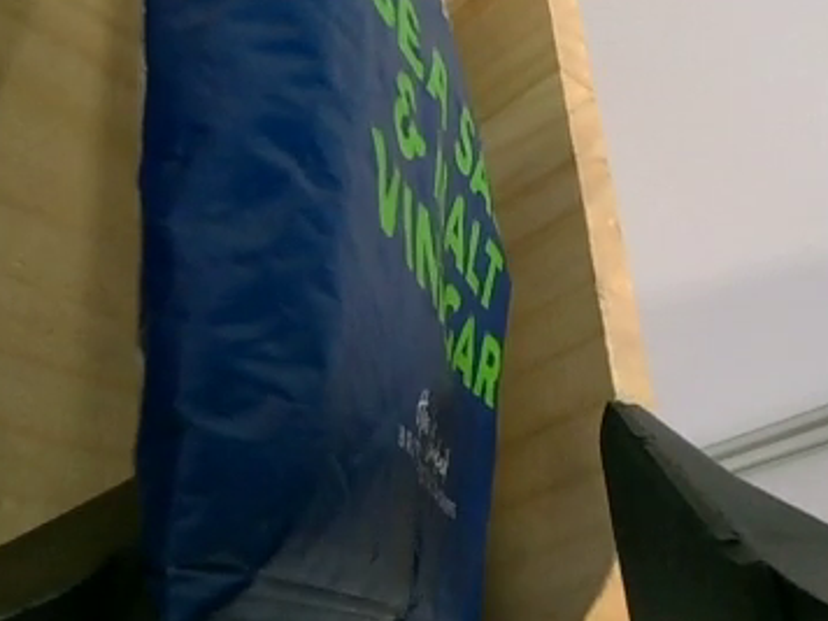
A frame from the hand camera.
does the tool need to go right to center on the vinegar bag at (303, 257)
no
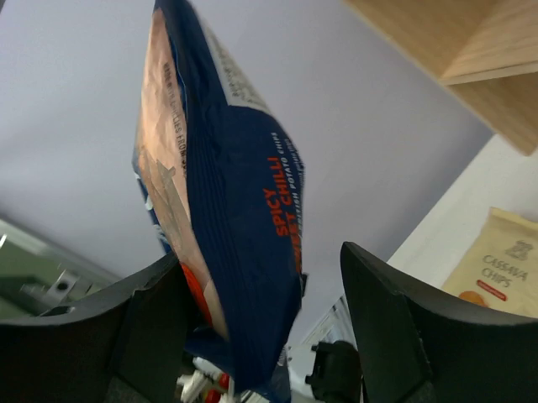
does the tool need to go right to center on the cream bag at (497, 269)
yes
